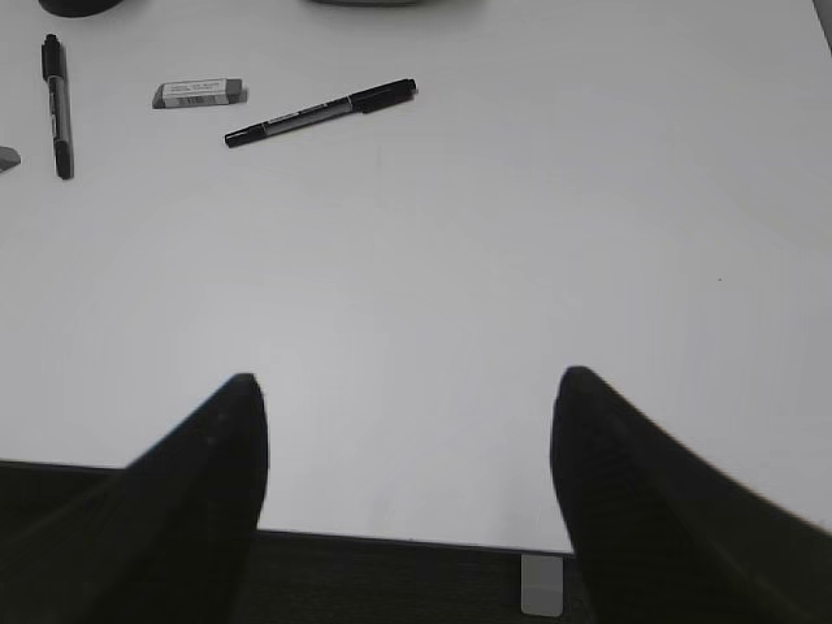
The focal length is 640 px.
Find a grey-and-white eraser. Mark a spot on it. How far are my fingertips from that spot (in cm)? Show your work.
Where the fingertips would meet: at (412, 422), depth ≈ 12.1 cm
Grey-and-white eraser: at (217, 91), depth ≈ 44.9 cm
Forward = object depth - fingertip depth = 44.9 - 12.1 = 32.8 cm
Right of the fingertips ≈ -13.9 cm
Down from the fingertips ≈ -16.3 cm
Straight-line distance = √(forward² + right² + down²) = √(32.8² + (-13.9)² + (-16.3)²) = 39.2 cm
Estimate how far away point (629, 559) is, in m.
0.086
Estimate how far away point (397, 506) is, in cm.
32.1
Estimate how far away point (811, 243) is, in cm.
39.4
